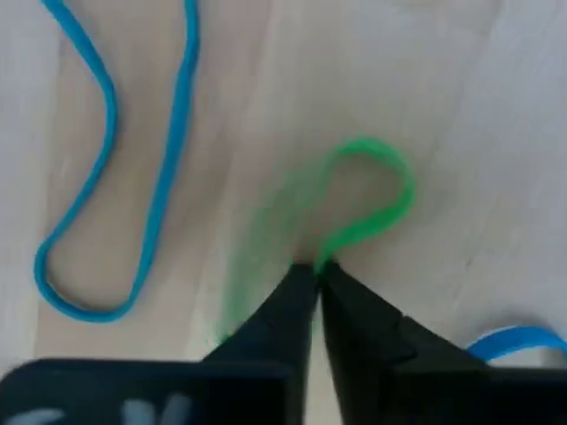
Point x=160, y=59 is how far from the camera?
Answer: Point x=160, y=59 sits about 0.080 meters away.
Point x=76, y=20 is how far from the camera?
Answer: Point x=76, y=20 sits about 0.078 meters away.
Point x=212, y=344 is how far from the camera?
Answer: Point x=212, y=344 sits about 0.104 meters away.
